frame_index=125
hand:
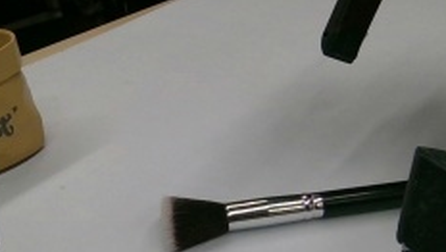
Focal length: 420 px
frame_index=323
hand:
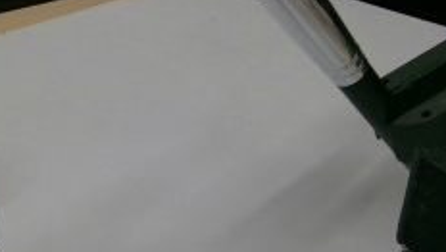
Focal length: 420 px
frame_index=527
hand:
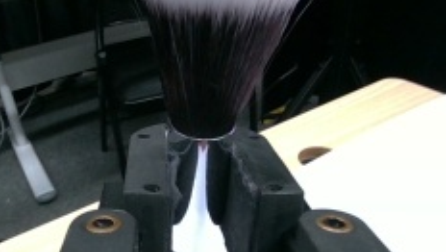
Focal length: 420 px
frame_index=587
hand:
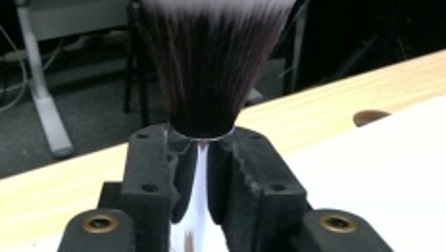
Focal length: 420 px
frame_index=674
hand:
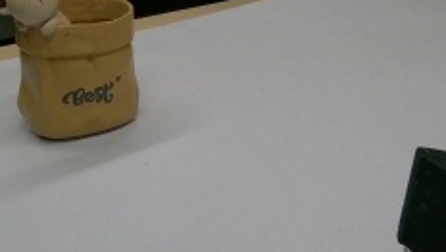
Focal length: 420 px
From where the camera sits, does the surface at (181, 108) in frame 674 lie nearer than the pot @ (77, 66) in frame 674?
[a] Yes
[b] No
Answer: b
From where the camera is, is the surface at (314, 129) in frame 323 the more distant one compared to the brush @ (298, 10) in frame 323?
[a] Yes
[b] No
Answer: a
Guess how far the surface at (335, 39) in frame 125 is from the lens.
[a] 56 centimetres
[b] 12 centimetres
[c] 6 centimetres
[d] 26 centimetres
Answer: d
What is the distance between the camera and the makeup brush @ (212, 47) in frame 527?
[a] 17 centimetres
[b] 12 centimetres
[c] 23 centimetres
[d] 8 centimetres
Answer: d
